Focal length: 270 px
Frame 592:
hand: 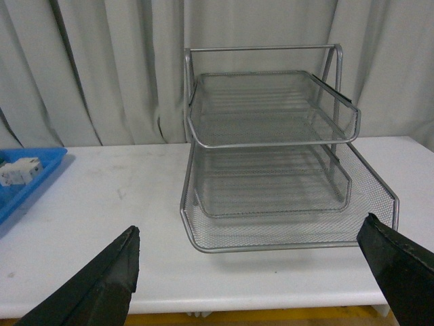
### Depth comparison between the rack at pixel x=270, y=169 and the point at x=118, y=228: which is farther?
The rack at pixel x=270, y=169.

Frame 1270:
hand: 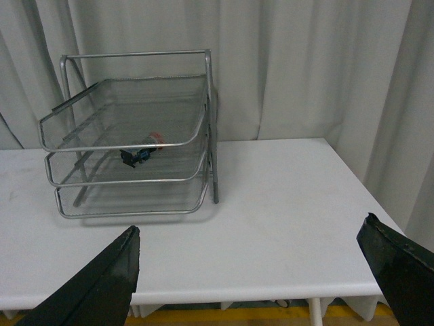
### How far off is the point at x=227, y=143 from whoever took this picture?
74.9cm.

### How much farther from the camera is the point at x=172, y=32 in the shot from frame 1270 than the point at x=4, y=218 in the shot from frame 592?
10.0cm.

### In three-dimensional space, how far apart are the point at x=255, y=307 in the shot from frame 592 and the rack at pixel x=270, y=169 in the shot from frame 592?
32.5cm.

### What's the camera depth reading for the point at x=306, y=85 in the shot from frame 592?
65.9cm.

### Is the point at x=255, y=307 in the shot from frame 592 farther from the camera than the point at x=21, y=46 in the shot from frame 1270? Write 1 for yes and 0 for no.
0

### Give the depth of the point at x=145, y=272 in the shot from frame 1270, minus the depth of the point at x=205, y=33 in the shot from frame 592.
-19.2cm.

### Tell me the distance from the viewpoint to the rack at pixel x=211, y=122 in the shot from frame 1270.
52.2cm.

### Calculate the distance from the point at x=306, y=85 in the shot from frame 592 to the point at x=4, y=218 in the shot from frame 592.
70.3cm.

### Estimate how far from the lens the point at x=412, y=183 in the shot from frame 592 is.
56.6cm.

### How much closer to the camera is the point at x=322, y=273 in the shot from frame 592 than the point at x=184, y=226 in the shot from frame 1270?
9.5cm.

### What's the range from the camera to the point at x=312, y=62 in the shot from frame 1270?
62.9cm.

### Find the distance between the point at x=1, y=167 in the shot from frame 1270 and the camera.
68.2cm.

